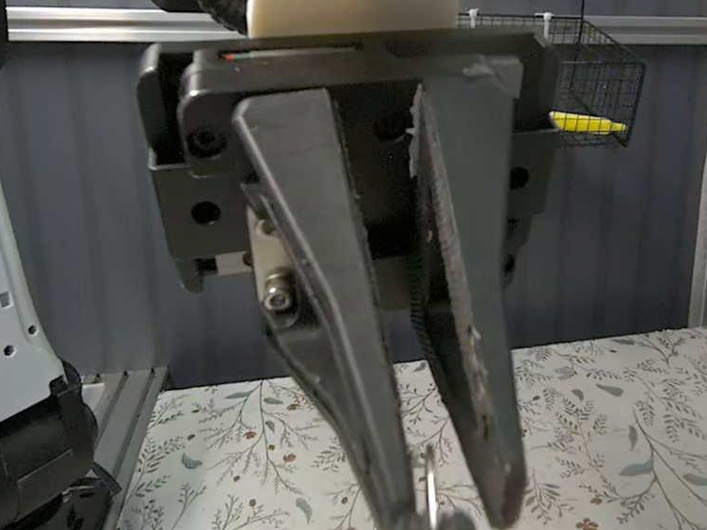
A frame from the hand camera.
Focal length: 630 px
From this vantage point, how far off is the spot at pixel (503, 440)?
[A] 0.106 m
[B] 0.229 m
[A]

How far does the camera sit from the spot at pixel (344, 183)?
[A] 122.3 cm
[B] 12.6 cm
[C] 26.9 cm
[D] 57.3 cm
[B]

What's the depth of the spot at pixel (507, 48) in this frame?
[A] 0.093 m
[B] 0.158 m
[B]

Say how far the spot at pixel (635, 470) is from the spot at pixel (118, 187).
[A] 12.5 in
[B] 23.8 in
[B]

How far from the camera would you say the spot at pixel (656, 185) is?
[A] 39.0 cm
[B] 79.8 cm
[B]

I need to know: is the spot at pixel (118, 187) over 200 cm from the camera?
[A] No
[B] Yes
[A]

